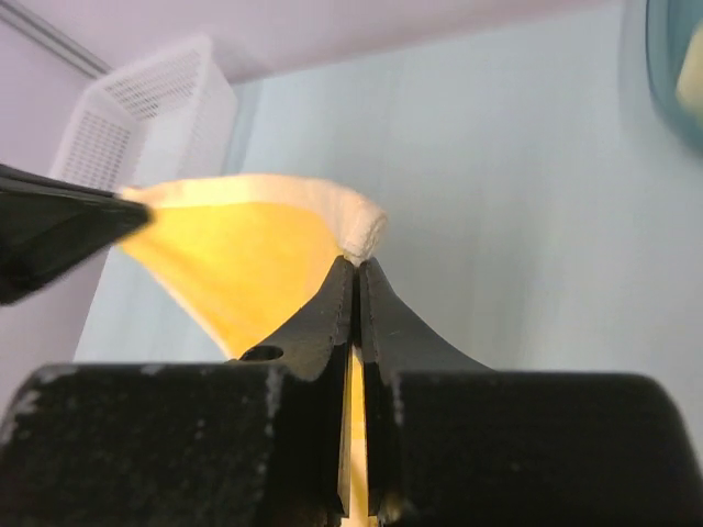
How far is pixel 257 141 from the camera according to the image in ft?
2.307

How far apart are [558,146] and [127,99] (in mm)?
721

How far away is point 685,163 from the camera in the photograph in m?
0.410

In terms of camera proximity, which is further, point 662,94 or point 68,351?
point 68,351

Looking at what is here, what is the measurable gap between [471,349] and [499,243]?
0.410 ft

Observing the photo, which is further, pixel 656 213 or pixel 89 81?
pixel 89 81

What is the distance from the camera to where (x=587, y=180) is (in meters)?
0.458

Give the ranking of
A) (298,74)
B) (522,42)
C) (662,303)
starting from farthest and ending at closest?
1. (298,74)
2. (522,42)
3. (662,303)

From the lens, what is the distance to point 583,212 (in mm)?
448

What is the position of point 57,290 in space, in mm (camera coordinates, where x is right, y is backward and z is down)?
(-518, -707, 37)

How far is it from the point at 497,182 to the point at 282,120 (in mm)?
373

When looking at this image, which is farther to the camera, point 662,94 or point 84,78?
point 84,78

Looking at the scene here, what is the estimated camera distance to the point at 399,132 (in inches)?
23.39

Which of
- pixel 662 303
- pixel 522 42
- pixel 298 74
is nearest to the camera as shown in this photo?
pixel 662 303

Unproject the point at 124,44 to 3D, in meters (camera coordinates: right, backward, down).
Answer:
(-0.388, -0.677, -0.365)

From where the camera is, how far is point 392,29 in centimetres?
54.2

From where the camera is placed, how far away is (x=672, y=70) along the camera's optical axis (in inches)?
16.57

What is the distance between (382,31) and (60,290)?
66.3 centimetres

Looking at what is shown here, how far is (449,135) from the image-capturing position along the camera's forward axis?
1.824ft

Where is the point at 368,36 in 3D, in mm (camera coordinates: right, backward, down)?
(8, -563, -310)

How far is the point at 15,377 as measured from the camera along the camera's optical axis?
0.660 metres

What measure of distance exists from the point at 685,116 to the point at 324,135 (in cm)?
44.3

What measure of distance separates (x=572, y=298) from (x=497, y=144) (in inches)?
8.34
